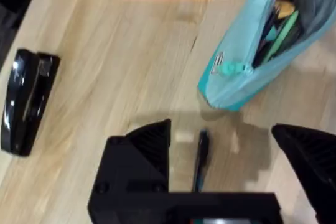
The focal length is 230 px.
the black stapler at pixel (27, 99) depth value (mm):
363
